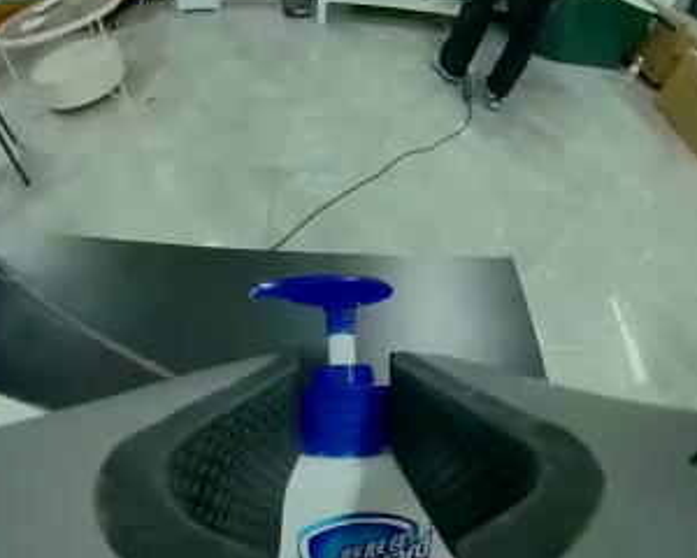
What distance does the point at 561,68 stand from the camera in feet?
6.25

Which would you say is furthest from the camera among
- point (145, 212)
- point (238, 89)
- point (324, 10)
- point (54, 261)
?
point (324, 10)

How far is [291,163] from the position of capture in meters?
1.31

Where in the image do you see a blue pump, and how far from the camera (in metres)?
(345,412), 0.117 metres

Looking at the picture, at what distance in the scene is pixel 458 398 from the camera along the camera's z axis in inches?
3.61

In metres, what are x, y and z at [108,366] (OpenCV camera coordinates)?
(-0.118, 0.049, 0.160)

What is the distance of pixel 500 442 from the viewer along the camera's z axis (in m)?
0.07

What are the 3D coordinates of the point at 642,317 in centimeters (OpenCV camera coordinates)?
(106.2, 19.4, 110.1)

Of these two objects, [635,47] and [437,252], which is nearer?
[437,252]

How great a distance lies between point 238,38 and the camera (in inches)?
70.12

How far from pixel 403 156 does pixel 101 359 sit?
138.3 cm

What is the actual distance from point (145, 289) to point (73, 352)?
5.1 centimetres

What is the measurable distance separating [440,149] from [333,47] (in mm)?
1014

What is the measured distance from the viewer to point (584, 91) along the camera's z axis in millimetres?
1786

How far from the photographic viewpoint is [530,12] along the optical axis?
1171 mm

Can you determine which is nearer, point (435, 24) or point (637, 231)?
point (637, 231)

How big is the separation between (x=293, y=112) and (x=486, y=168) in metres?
0.91

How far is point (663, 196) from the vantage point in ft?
4.60
